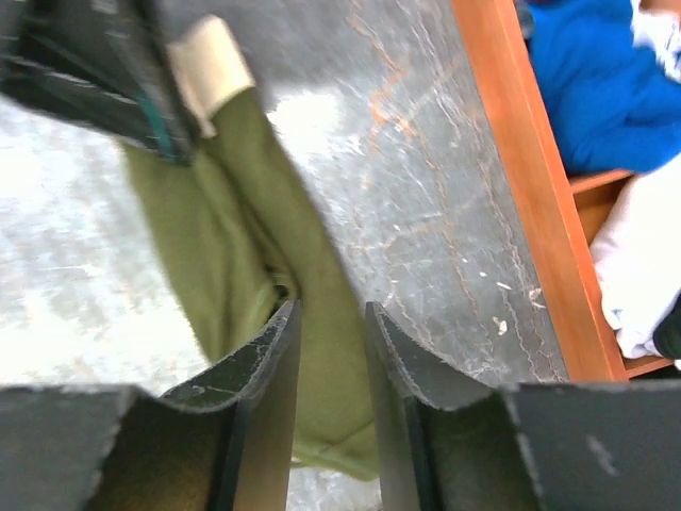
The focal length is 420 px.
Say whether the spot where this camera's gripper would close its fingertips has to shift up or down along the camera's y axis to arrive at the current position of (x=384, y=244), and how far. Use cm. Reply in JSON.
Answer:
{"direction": "up", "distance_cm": 2.7}

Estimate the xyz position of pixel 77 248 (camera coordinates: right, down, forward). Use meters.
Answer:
(-0.150, -0.005, 0.237)

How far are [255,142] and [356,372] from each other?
0.13 m

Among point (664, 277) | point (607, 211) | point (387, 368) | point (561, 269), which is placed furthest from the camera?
point (607, 211)

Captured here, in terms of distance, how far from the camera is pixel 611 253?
18.5 centimetres

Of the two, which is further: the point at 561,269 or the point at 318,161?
the point at 318,161

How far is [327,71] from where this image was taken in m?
0.22

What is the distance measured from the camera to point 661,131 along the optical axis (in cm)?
16.6

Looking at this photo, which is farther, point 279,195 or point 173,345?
point 173,345

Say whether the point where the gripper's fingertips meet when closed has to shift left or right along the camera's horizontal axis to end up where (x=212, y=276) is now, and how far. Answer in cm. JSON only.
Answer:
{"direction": "left", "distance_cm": 6.4}

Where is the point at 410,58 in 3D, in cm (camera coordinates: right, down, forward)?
(3.8, -10.5, 21.9)

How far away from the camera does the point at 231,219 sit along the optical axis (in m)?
0.21

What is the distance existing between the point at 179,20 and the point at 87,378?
21.0 cm

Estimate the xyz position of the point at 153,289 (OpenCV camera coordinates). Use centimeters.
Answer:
(-10.5, 1.9, 23.7)

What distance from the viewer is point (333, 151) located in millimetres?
225

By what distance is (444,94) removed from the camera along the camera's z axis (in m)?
0.22

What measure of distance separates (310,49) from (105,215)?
14.6cm

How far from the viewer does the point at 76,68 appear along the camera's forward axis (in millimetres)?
164

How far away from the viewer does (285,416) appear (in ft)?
0.32

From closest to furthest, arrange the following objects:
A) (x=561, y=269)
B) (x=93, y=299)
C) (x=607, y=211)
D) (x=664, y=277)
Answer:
(x=664, y=277) → (x=561, y=269) → (x=607, y=211) → (x=93, y=299)

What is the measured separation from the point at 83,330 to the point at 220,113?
0.489 ft

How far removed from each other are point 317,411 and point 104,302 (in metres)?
0.14

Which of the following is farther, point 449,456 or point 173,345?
point 173,345

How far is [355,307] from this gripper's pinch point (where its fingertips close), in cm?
7.5

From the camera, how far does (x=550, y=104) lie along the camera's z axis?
18.0 cm

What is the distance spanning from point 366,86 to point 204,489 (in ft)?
0.69

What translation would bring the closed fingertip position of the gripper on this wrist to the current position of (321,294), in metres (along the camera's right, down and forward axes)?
(-0.007, -0.001, 0.070)
